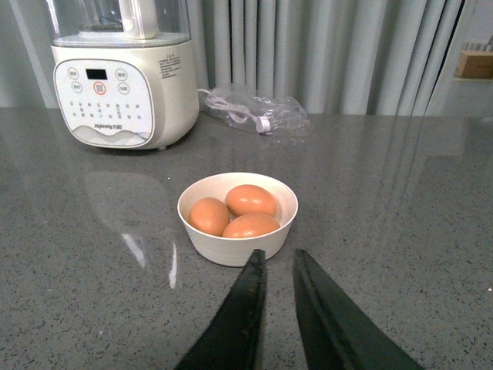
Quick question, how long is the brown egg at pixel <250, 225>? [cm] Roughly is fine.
5 centimetres

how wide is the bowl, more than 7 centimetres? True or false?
True

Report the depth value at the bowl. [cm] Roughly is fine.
27 centimetres

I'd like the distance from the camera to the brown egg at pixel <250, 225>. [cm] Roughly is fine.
28 centimetres

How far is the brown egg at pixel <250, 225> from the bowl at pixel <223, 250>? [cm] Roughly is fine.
3 centimetres

